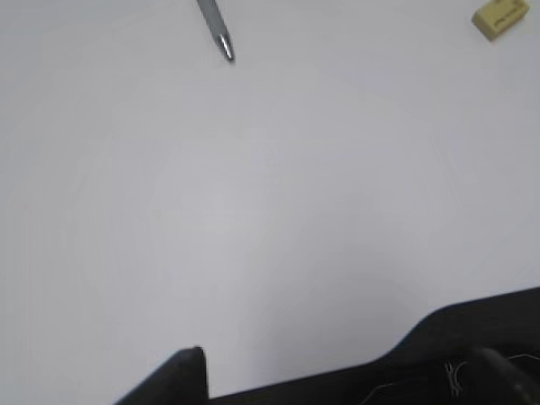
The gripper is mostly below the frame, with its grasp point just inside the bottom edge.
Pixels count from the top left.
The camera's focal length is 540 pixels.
**Question:** The grey pen near (214, 27) is the target. How far do I shift sideways and vertically to align?
**Answer:** Left by 0.076 metres; up by 0.079 metres

**Question:** In the direction the gripper is pointing, how far off is the grey pen near (214, 27)?
**Answer:** 0.285 metres

